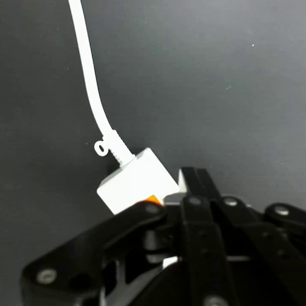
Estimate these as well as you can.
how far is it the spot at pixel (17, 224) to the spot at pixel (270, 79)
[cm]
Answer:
26 centimetres.
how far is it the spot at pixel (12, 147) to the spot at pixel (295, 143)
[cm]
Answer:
25 centimetres.
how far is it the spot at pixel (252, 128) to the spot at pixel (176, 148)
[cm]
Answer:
6 centimetres.
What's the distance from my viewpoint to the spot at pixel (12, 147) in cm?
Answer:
28 centimetres.
